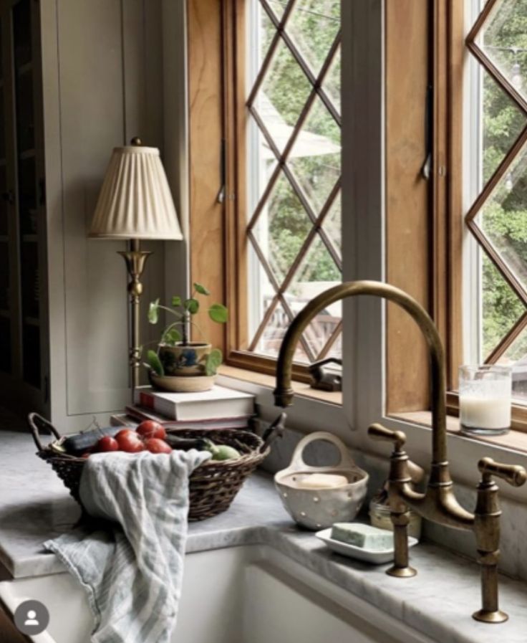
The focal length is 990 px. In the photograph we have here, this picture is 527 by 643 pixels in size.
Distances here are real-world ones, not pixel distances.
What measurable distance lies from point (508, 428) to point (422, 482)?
18 cm

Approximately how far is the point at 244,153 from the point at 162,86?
1.06 ft

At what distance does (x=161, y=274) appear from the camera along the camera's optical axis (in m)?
2.76

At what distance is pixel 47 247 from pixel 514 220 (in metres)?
1.37

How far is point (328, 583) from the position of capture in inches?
62.5

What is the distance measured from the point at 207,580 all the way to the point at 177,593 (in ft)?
0.53

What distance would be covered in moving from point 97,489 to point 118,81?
1.35 metres

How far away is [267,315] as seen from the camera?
2.51 m

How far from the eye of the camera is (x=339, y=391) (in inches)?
83.4

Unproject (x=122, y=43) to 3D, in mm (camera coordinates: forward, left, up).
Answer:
(2676, 380, 747)

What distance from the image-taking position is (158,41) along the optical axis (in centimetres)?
272

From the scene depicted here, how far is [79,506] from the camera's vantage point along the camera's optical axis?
1.96 m

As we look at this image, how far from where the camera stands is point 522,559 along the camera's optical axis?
1498 millimetres

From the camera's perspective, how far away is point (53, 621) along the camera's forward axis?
1633mm

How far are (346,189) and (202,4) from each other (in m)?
0.94

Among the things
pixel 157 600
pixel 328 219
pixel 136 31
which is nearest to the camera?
pixel 157 600

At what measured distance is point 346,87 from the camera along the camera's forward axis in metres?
1.90

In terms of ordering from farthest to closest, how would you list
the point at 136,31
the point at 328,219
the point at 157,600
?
the point at 136,31
the point at 328,219
the point at 157,600

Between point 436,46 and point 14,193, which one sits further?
point 14,193

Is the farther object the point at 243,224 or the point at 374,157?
the point at 243,224

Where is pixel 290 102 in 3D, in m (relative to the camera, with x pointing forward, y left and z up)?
(2.39, -0.06, 0.53)

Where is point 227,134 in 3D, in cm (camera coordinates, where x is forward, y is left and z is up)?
(263, 10, 49)

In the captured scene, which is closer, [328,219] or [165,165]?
[328,219]
